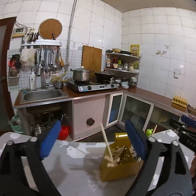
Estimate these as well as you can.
### Range to the grey-white table at pixel <74, 169> (m)?
0.256 meters.

### Range to the sink at pixel <42, 94> (m)?
0.955 meters.

### Range to the gas stove at pixel <92, 86> (m)?
1.167 meters.

